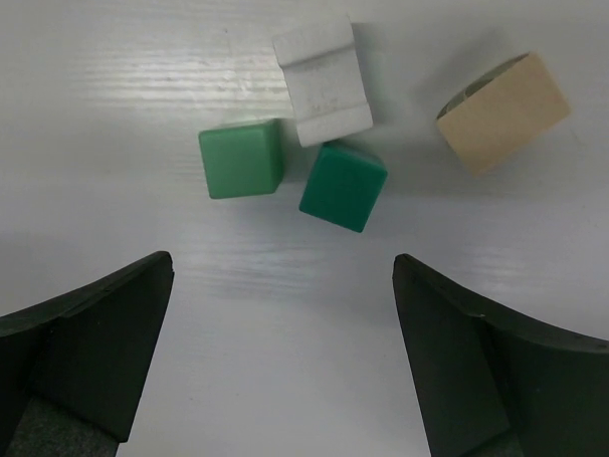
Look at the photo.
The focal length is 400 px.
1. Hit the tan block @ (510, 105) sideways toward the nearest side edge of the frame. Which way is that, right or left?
right
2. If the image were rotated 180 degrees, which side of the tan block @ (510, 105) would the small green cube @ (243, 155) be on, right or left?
right
